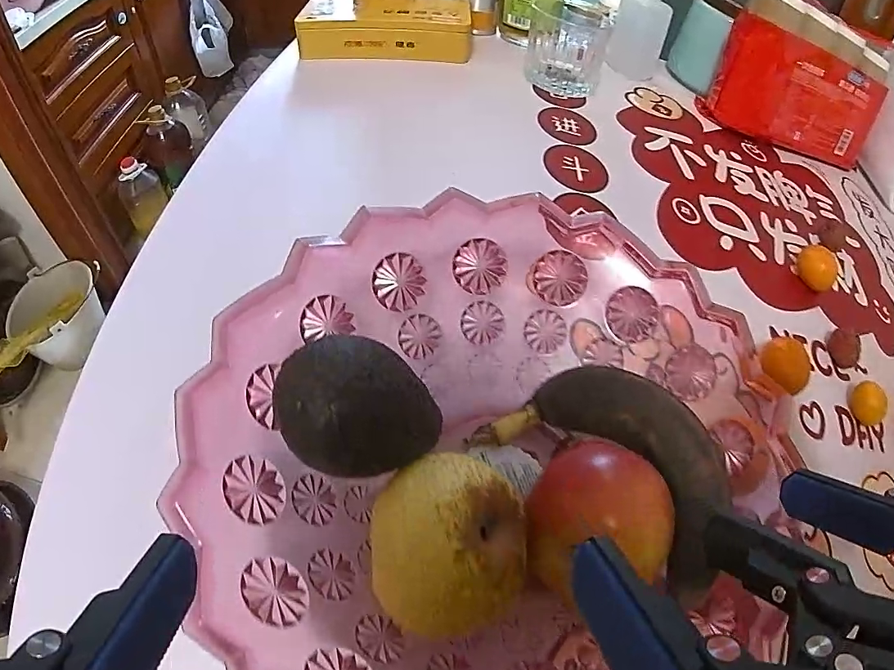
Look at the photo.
1. Could you check if the orange near (783, 357) is to the left or right of the dark avocado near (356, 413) in this image?
1: left
2: right
2
2. With the gripper fingers opening to 7.6 centimeters, is the dark avocado narrow enough to fit between them?
1: No
2: Yes
2
